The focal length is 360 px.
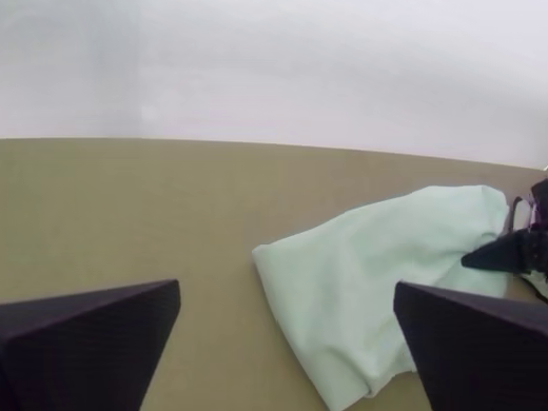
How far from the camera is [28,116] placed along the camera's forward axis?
567 mm

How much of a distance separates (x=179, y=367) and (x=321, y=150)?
386 millimetres

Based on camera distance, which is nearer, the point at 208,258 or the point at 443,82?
the point at 208,258

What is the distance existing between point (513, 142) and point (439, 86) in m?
0.385

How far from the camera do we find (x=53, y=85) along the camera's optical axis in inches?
20.95

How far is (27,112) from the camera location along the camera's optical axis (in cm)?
55.8

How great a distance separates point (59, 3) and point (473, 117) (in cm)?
88.5

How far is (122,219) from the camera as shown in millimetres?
427

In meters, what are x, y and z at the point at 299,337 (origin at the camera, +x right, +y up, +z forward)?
(0.027, -0.142, 0.372)

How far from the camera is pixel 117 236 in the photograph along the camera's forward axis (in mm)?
414

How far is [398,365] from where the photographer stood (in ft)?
1.211

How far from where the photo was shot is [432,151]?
0.854 metres

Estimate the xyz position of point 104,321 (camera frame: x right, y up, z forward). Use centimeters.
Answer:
(-3.6, -2.4, 6.8)

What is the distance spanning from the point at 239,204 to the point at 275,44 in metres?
0.284

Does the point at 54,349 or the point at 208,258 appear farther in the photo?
the point at 208,258

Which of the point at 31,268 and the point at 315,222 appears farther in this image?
the point at 315,222

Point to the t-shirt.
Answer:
[363, 288]

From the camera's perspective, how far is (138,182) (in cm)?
45.8
